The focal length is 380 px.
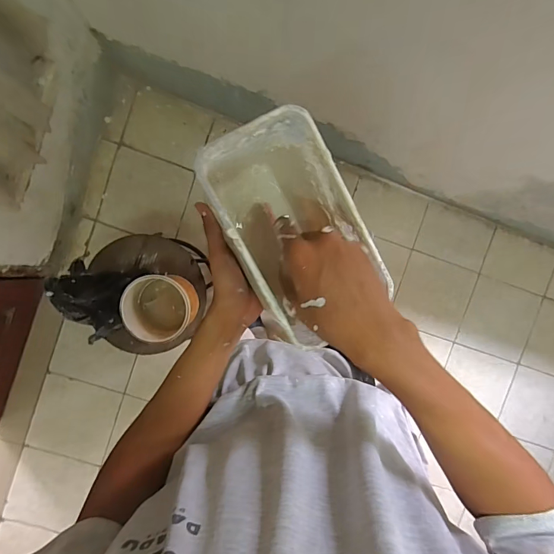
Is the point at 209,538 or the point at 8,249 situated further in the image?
the point at 8,249

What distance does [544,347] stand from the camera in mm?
1605

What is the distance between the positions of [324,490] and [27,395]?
1.538 m

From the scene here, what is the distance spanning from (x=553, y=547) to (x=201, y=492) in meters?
0.274

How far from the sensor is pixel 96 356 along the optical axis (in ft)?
4.819

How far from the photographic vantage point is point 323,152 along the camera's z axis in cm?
34.0

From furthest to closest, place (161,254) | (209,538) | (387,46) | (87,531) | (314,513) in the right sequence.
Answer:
(387,46)
(161,254)
(87,531)
(314,513)
(209,538)

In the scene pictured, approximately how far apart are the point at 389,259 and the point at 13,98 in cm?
131.5

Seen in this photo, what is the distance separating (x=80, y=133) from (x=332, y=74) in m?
0.884

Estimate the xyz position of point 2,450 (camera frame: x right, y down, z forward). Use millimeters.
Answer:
(-1036, 659, 1413)

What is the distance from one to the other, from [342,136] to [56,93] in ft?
3.026

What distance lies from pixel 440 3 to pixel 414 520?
48.13 inches

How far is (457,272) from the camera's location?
5.195ft

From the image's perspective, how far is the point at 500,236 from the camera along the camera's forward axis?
1572 mm

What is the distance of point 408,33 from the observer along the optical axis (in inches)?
44.84

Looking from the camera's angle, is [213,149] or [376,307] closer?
[376,307]

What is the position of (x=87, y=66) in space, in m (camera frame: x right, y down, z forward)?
(-0.622, -0.686, 1.301)

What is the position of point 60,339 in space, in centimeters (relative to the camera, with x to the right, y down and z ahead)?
(-83.0, 24.3, 145.7)

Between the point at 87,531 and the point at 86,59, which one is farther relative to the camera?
the point at 86,59

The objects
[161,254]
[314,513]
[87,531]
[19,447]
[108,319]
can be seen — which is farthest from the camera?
[19,447]

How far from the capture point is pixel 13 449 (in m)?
1.427

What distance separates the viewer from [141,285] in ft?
3.247

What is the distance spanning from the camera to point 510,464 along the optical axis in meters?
0.299
